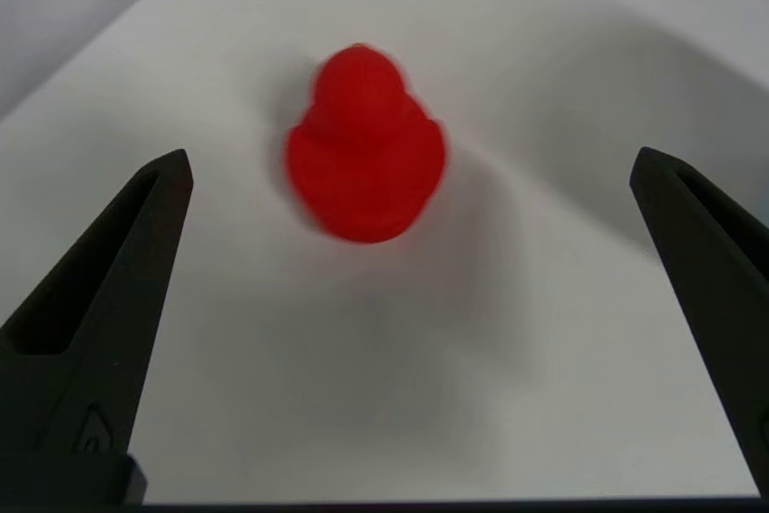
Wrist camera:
Prompt: Set the gripper width for the red duck: how wide is it?
Response: I'd say 4.5 cm.

Prompt: What is the depth value of the red duck?
Response: Approximately 16.5 cm.

